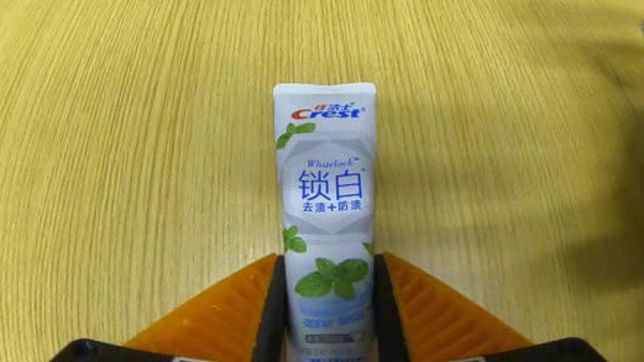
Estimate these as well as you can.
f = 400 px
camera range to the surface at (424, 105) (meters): 0.211
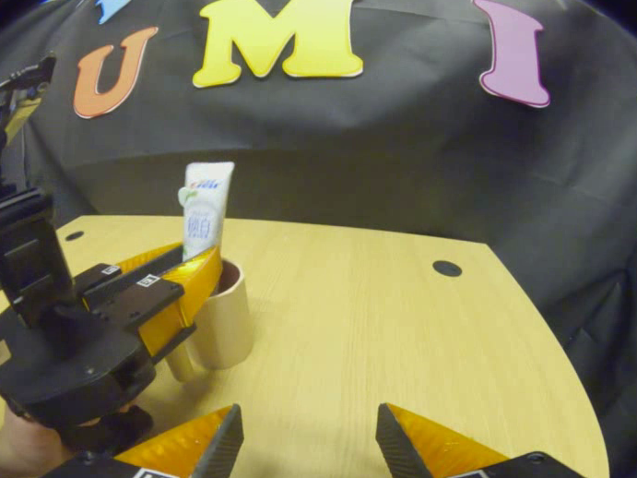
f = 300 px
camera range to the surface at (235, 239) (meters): 0.555
